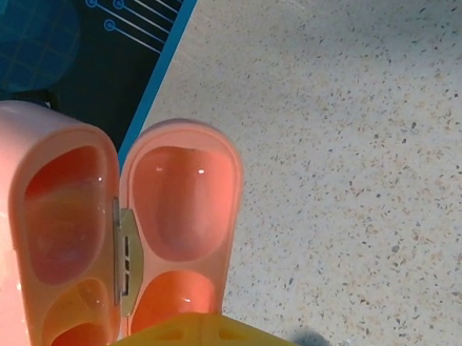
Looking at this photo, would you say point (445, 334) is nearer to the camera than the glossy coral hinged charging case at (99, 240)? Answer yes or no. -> no
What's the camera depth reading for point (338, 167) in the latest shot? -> approx. 32.2 cm
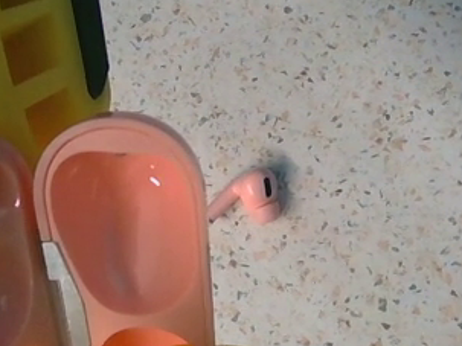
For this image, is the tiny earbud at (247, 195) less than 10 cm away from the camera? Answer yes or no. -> no
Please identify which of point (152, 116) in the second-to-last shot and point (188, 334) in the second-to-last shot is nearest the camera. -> point (188, 334) in the second-to-last shot
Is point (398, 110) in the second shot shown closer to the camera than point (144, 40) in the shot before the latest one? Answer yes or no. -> yes
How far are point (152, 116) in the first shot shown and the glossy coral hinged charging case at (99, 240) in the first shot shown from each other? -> approx. 55.0 cm
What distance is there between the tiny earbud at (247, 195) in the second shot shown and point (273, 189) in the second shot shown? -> approx. 1.0 cm
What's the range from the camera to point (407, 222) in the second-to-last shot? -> approx. 26.7 cm
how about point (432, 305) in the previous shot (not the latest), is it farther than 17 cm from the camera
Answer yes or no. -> yes
